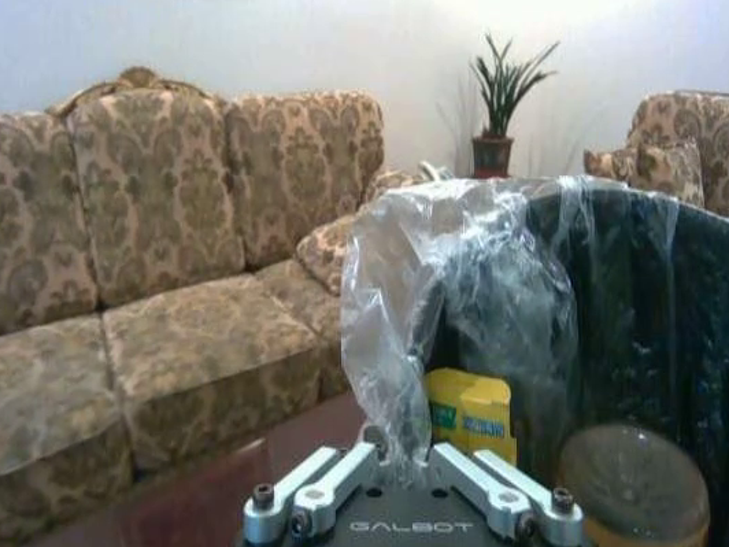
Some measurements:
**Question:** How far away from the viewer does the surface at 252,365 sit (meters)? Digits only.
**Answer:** 1.278

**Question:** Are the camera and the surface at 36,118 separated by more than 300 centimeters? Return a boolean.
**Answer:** False

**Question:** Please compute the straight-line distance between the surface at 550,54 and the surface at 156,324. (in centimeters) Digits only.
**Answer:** 285.9

